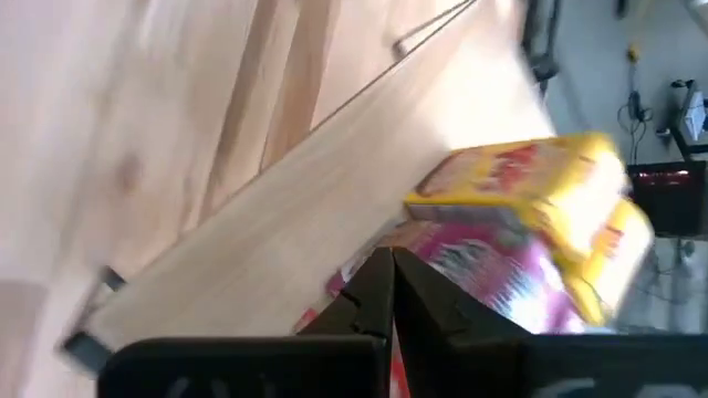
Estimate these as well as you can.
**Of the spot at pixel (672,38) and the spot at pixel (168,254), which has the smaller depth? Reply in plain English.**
It's the spot at pixel (168,254).

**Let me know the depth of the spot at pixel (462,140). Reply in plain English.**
It's about 31.1 cm away.

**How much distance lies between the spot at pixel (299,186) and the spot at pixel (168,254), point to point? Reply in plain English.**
Estimated: 8.4 cm.

